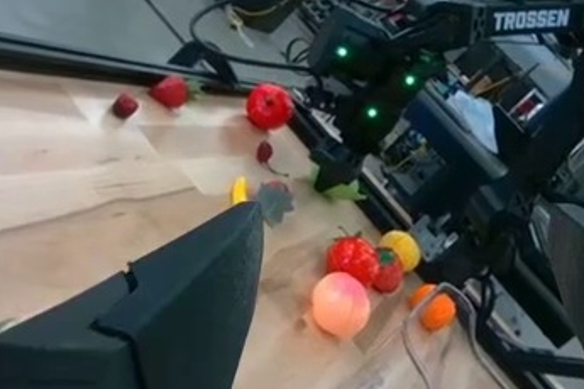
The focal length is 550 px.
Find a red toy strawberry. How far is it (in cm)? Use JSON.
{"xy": [390, 276], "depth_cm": 56.9}
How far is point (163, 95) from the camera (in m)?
0.55
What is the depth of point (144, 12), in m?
2.59
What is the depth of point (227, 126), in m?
0.62
